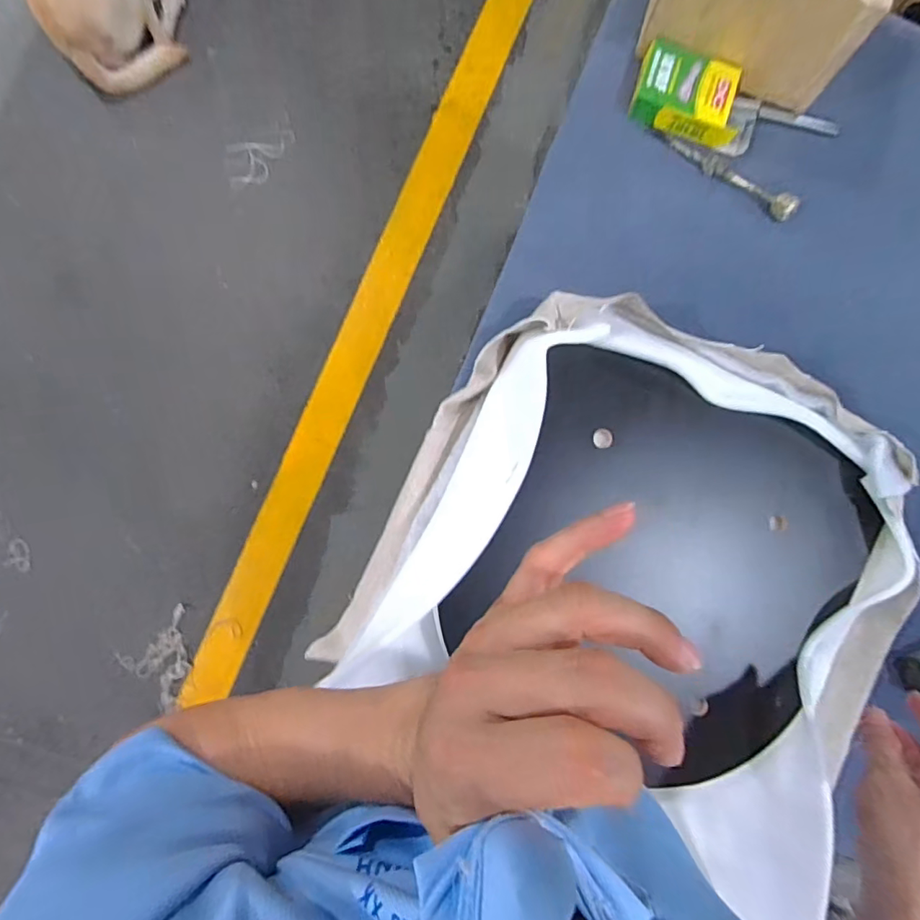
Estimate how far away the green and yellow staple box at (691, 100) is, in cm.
62.3
